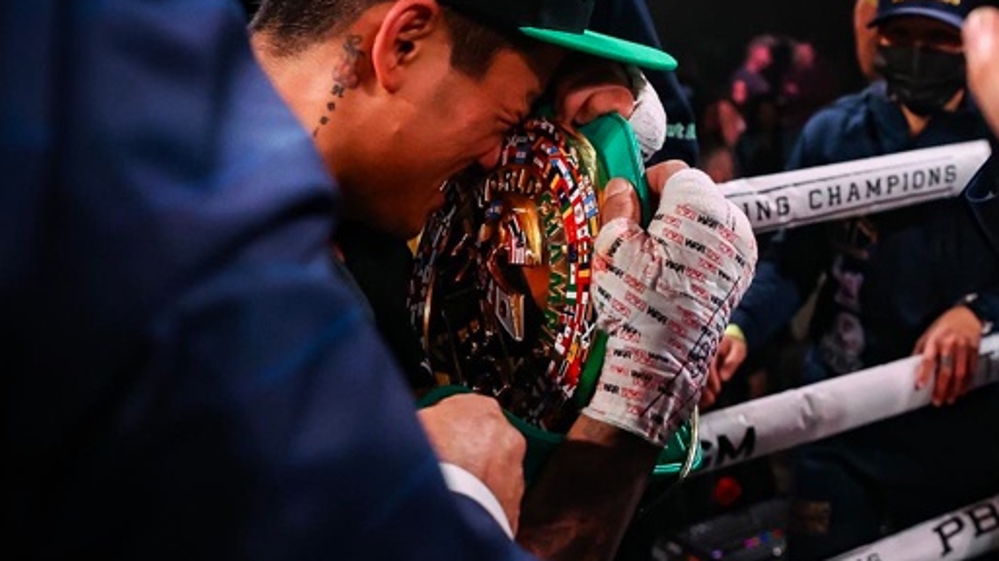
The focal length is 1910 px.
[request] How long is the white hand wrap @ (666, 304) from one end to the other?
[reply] 0.6 feet.
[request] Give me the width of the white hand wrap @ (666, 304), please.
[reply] 0.3 feet.
